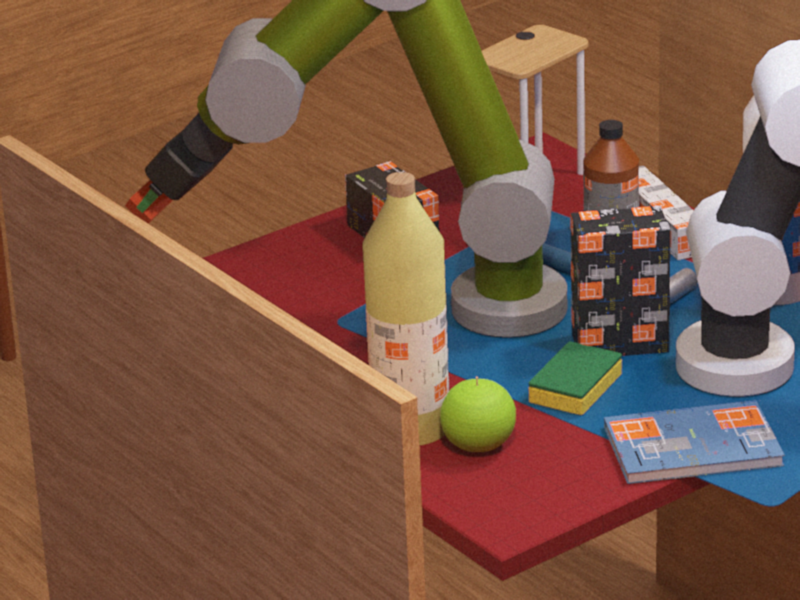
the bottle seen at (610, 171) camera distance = 3.48 metres
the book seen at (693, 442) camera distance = 3.10 metres
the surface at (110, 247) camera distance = 3.16 metres
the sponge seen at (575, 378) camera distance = 3.21 metres
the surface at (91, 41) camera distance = 5.72 metres
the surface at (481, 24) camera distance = 6.32 metres
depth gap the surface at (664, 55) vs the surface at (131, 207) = 0.57 metres
